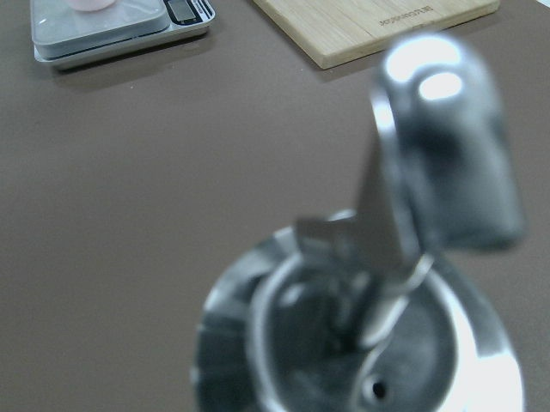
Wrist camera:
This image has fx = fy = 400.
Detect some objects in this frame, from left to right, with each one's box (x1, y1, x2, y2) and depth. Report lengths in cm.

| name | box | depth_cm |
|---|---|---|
| white digital kitchen scale | [31, 0, 215, 70] | 41.9 |
| wooden cutting board | [254, 0, 499, 69] | 43.3 |

